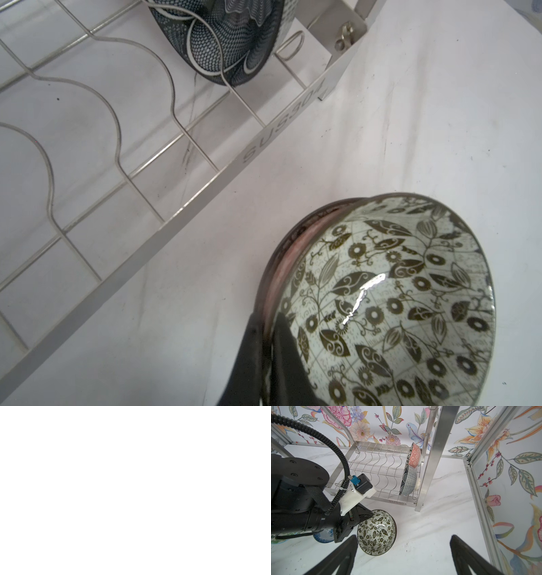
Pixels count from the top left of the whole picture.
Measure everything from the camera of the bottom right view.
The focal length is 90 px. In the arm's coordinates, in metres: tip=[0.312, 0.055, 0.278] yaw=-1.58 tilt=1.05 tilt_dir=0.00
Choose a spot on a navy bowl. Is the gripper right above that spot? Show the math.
Navy bowl: pixel (408, 482)
Where the gripper would land: (403, 549)
Offset right in the image ≈ 0.019 m
Offset up in the image ≈ 0.169 m
Image right, in the arm's axes = (cos(yaw), sin(yaw)) = (cos(-1.58), sin(-1.58)) = (-0.009, -1.000)
Image up, in the arm's axes = (-sin(yaw), cos(yaw)) = (1.000, -0.009)
Move = offset right × image right + offset up × image up = 0.019 × (-0.009, -1.000) + 0.169 × (1.000, -0.009) = (0.169, -0.021) m
New position = tip + move = (0.312, 0.055) + (0.169, -0.021) = (0.481, 0.034) m
Length of the move = √(0.169² + (-0.021)²) = 0.170 m
Lined up (within 0.02 m)? 0.170 ≥ 0.02, so no
